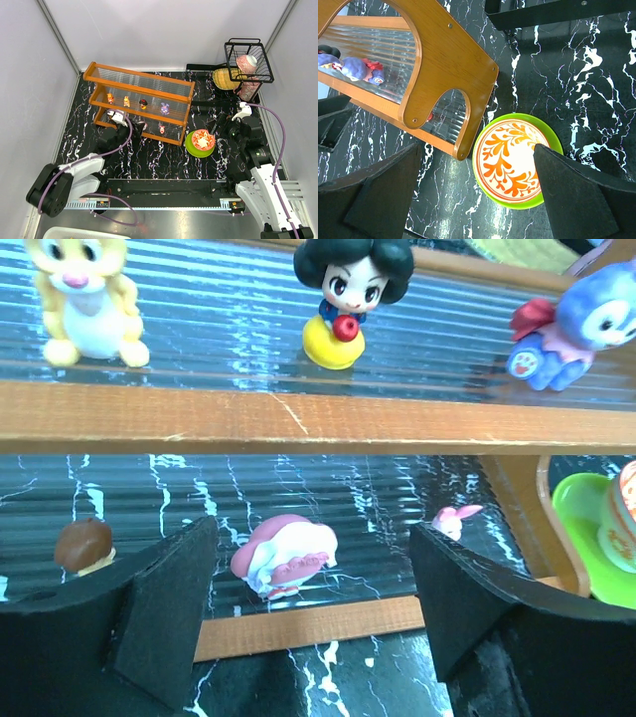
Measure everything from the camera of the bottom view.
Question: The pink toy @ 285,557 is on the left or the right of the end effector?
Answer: Left!

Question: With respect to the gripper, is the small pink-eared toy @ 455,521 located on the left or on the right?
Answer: My answer: right.

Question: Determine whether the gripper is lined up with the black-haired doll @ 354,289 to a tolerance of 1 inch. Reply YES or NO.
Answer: NO.

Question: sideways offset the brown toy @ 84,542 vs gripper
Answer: About 10 centimetres to the left.

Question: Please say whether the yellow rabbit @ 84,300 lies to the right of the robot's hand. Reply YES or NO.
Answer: NO.

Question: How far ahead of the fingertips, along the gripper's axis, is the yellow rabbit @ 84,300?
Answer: Roughly 3 centimetres ahead of the tips.

